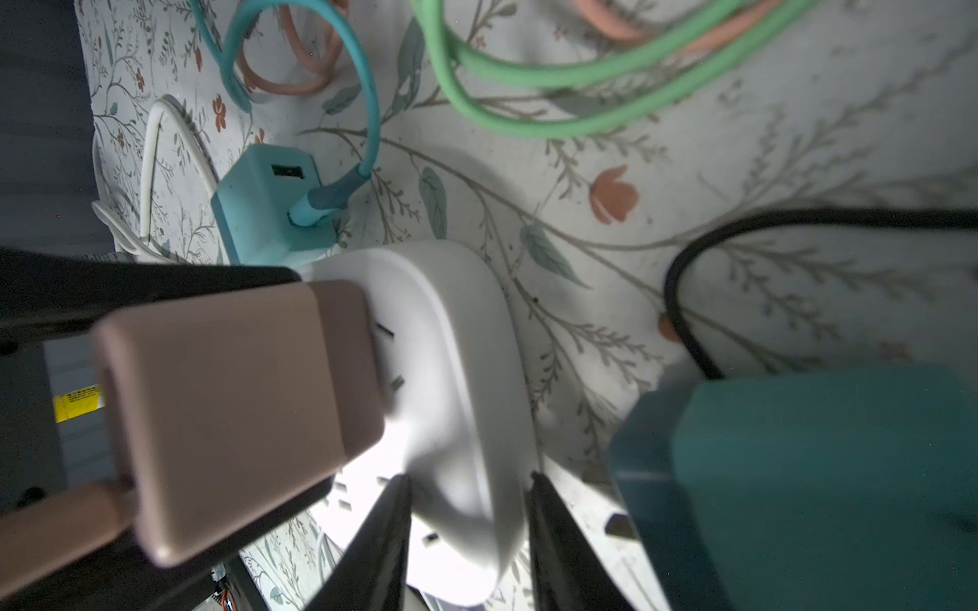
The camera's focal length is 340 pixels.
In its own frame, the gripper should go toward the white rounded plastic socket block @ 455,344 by 0.003m to the left and 0.043m up.
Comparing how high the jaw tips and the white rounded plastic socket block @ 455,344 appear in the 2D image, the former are lower.
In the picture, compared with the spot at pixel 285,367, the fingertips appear lower.
